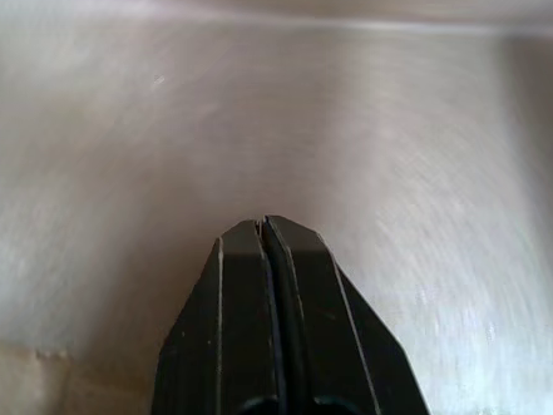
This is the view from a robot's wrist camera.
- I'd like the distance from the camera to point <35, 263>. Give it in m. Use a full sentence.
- Point <35, 263> sits 0.093 metres from the camera.
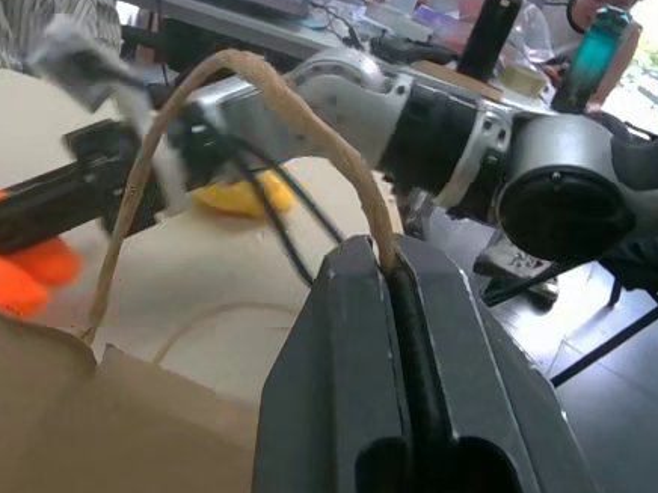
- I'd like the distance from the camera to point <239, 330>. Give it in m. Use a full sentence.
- Point <239, 330> sits 0.394 metres from the camera.
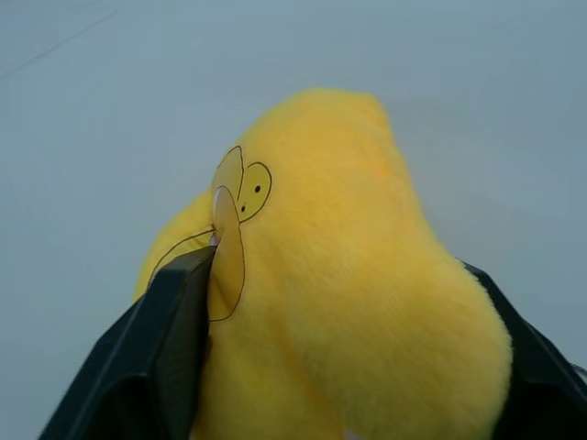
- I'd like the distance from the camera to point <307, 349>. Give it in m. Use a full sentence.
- Point <307, 349> sits 0.064 metres from the camera.
